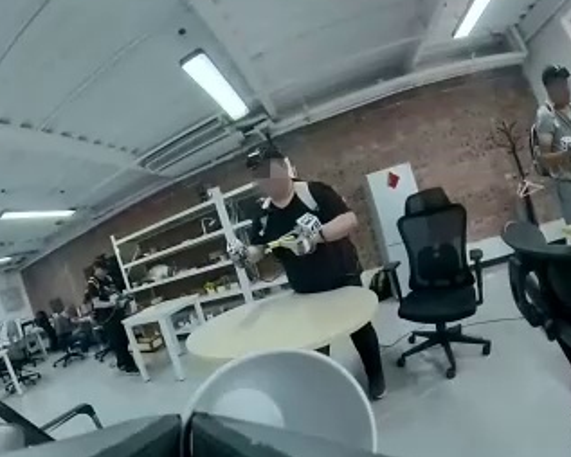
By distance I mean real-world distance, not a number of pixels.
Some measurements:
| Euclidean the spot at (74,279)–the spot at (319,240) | 5.5 m |
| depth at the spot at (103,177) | 3.5 m |
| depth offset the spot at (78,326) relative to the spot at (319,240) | 2.5 m |
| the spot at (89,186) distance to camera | 3.5 m |
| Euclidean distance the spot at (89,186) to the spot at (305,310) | 3.9 m |
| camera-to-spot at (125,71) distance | 1.9 m |
